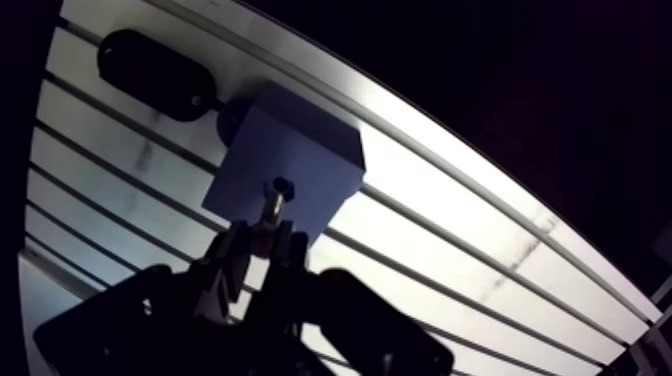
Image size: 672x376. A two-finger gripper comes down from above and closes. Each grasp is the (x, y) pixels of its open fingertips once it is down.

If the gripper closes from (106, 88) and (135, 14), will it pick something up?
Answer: Yes

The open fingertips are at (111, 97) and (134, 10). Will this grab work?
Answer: Yes

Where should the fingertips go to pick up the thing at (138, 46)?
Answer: [[141, 110], [174, 34]]

